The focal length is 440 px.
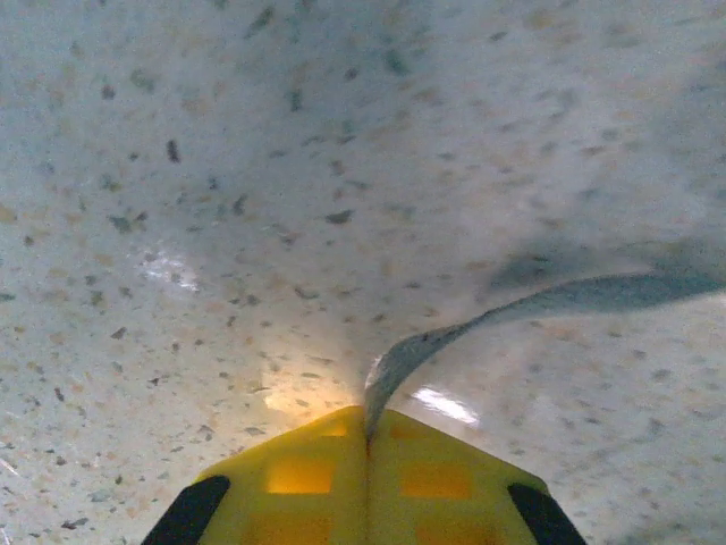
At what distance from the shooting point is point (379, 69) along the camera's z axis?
6.7 centimetres

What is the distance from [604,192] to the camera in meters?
0.08

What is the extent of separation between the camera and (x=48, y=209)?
2.83 inches

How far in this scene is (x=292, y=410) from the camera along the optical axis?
0.09 meters

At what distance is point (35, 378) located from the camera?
0.09 meters

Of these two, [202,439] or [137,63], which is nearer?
[137,63]

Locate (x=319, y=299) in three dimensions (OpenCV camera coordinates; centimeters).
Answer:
(-0.8, 0.5, 8.3)

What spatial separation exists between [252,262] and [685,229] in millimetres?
81

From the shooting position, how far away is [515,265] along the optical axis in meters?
0.08

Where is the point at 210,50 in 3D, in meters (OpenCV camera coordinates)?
(-0.022, -0.032, 0.064)

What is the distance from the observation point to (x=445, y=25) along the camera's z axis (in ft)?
0.21

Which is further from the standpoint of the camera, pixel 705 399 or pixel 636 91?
pixel 705 399

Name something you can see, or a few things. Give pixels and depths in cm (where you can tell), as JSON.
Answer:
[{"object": "table", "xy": [228, 170], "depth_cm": 7.1}, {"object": "thin lace", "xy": [533, 304]}]

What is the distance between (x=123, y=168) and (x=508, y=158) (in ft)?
0.21

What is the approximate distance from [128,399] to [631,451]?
0.12 m

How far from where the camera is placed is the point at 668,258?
0.08 metres

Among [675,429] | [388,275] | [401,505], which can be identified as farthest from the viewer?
[675,429]

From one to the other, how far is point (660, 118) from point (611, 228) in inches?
0.78
